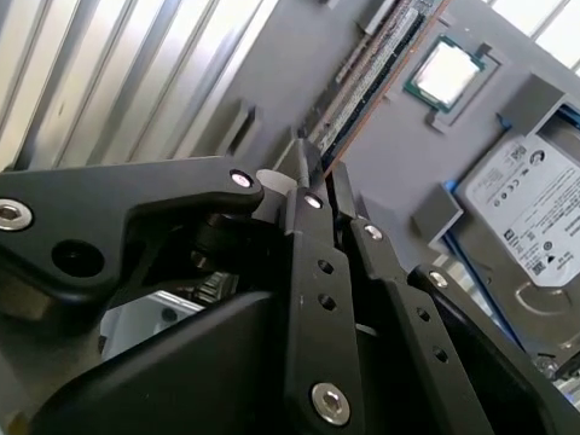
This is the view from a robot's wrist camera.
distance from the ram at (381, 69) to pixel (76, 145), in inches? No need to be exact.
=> 10 in
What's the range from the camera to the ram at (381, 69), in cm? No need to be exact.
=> 13 cm
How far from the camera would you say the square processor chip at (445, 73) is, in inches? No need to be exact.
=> 11 in
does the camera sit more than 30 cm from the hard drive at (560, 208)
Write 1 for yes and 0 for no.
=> 0
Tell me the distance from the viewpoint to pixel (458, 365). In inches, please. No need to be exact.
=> 3 in
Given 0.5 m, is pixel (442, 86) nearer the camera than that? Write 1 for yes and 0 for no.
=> 1
